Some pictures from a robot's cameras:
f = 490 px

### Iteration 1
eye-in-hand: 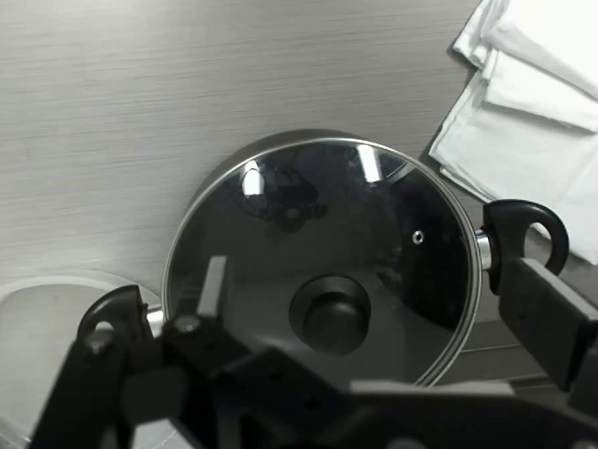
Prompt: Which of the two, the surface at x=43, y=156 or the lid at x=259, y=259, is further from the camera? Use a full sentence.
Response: When the surface at x=43, y=156 and the lid at x=259, y=259 are compared by camera distance, the farther is the surface at x=43, y=156.

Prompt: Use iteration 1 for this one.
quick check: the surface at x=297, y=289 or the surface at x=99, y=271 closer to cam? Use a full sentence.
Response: Between the surface at x=297, y=289 and the surface at x=99, y=271, the one that comes first in depth is the surface at x=297, y=289.


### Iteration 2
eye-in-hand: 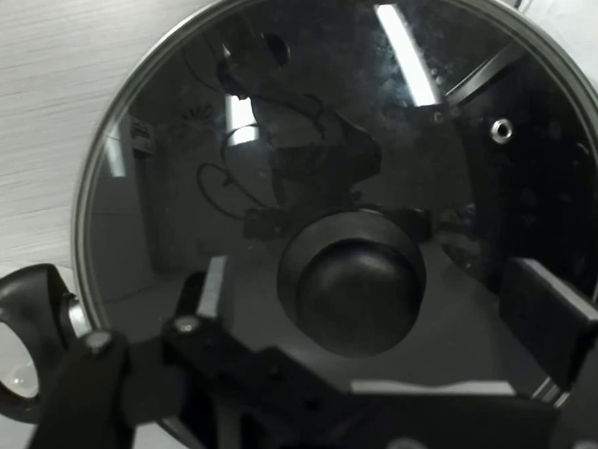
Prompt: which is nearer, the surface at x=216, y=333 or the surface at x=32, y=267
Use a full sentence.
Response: Looking at the surface at x=216, y=333 and the surface at x=32, y=267, the camera sits closer to the surface at x=216, y=333.

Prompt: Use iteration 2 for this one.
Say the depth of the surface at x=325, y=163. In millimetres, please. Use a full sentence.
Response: From the lens, the surface at x=325, y=163 is about 200 millimetres away.


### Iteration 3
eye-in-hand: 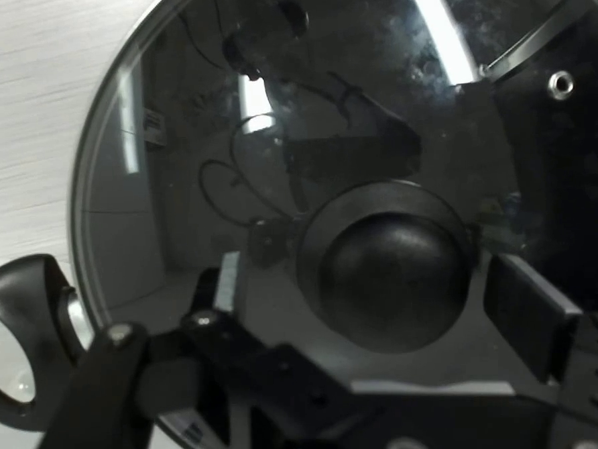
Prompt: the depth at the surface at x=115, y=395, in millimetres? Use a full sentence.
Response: The distance from the camera to the surface at x=115, y=395 is 92 millimetres.

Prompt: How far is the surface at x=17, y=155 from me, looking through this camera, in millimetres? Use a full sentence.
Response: In this image, the depth of the surface at x=17, y=155 is roughly 301 millimetres.

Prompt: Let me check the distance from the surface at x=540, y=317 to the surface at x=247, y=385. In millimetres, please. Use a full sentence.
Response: The 3D distance between the surface at x=540, y=317 and the surface at x=247, y=385 comes to 85 millimetres.

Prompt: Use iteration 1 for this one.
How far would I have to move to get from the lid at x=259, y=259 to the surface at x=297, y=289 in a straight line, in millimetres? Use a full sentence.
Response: distance from the lid at x=259, y=259 to the surface at x=297, y=289 is roughly 36 millimetres

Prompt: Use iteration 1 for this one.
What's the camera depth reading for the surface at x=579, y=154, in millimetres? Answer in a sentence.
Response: The camera's distance to the surface at x=579, y=154 comes out to 479 millimetres.

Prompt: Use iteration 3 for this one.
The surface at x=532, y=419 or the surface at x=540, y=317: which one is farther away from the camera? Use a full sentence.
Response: Of the surface at x=532, y=419 and the surface at x=540, y=317, the one with the larger depth is the surface at x=540, y=317.

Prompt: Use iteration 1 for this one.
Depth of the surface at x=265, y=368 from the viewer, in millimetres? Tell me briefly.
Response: The surface at x=265, y=368 is at a depth of 95 millimetres.

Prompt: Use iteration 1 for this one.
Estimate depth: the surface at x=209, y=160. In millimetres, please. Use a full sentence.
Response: The camera sees the surface at x=209, y=160 at a depth of 446 millimetres.

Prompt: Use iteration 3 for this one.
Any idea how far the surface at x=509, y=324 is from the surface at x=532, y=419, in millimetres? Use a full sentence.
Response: The distance from the surface at x=509, y=324 to the surface at x=532, y=419 is 63 millimetres.

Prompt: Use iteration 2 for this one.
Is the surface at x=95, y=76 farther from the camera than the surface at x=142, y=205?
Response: Yes

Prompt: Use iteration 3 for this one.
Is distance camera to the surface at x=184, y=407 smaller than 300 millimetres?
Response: Yes

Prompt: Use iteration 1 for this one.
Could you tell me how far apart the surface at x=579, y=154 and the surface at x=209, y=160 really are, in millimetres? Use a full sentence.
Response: Between the surface at x=579, y=154 and the surface at x=209, y=160, the distance is 348 millimetres.

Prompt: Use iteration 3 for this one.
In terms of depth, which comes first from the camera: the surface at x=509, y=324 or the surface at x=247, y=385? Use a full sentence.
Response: Between the surface at x=247, y=385 and the surface at x=509, y=324, the nearer to the camera turns out to be the surface at x=247, y=385.

